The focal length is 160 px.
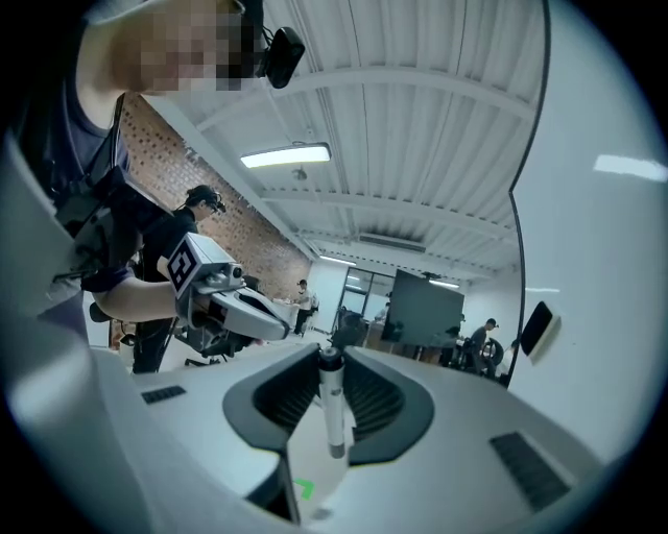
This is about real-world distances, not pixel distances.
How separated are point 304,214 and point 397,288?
281.6 cm

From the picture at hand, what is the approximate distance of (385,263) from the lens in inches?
172.54

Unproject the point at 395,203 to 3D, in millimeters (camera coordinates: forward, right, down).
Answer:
(2246, 953, -928)

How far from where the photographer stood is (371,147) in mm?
1527

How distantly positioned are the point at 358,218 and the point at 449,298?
2.178 m

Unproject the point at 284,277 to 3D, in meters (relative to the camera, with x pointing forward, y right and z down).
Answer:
(4.348, -1.388, 0.399)

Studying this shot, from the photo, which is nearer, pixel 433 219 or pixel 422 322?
pixel 422 322

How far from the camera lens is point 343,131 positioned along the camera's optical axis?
4.637 ft

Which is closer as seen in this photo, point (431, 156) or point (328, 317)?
point (431, 156)

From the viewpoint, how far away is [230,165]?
1999 millimetres

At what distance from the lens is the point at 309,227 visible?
162.08 inches

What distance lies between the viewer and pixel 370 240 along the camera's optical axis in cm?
319.9

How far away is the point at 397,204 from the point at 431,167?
795mm

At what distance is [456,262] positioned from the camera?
347.3 cm

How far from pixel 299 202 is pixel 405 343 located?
9.931 ft

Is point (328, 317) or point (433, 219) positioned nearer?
point (433, 219)

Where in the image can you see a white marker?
(332, 402)

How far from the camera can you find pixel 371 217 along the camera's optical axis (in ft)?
9.619
